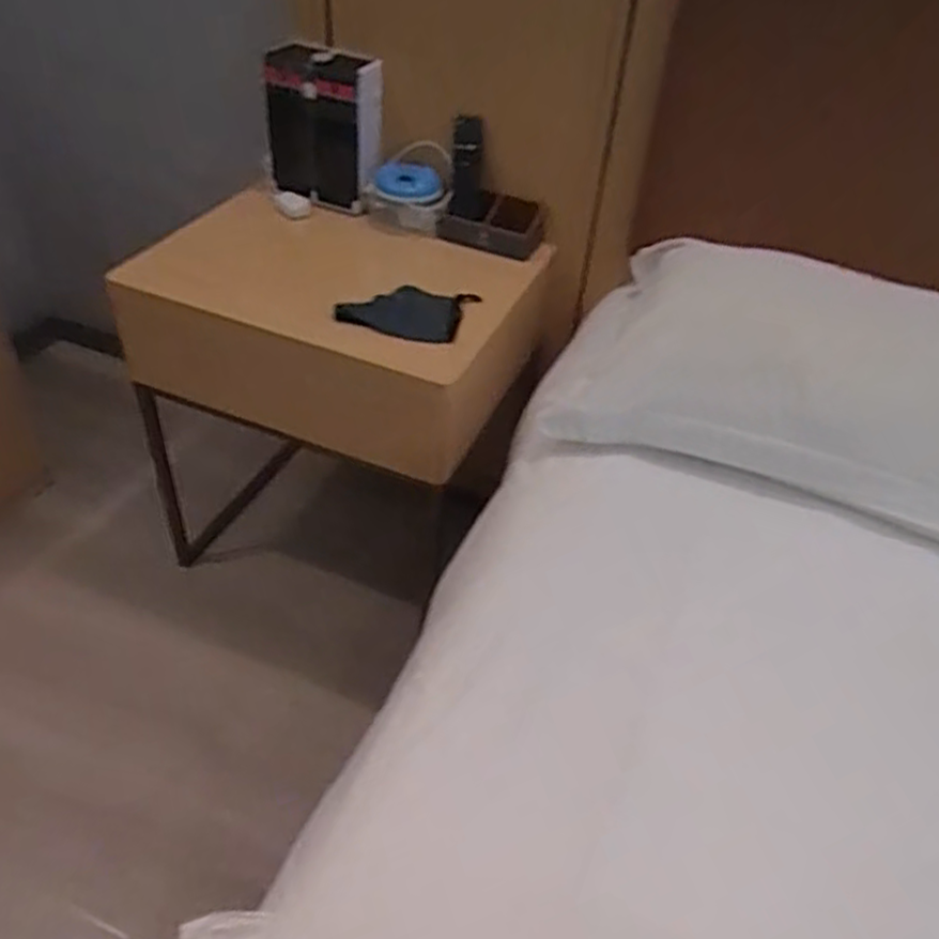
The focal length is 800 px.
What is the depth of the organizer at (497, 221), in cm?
132.9
